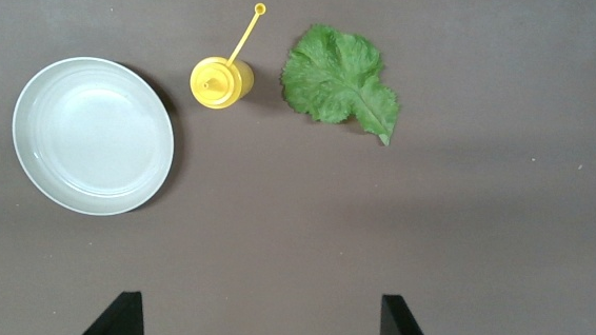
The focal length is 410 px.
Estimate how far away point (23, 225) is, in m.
0.55
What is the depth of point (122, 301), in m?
0.14
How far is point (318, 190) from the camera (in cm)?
54.1
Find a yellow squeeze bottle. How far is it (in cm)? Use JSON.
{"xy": [220, 80], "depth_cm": 36.2}
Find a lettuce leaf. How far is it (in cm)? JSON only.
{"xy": [330, 80], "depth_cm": 49.8}
